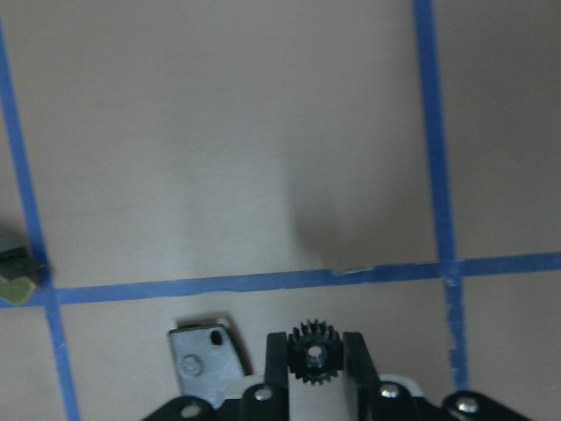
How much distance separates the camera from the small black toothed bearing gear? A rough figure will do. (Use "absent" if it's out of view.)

Approximately 147 mm.

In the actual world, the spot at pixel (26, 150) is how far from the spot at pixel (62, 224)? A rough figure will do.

Approximately 49 mm.

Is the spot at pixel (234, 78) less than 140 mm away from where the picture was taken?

No.

